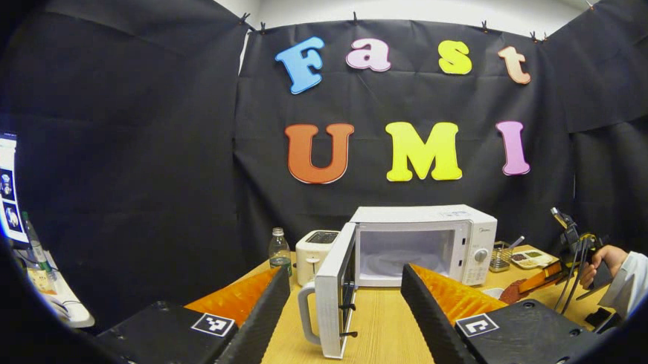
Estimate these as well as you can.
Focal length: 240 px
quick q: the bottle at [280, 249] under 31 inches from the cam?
Yep.
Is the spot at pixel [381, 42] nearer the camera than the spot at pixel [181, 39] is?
Nope.
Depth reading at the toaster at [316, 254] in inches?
24.5
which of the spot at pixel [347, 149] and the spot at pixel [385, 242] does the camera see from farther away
spot at pixel [347, 149]
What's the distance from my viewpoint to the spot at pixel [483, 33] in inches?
33.3
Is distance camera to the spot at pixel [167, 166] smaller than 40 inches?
Yep.
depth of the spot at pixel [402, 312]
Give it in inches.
18.7
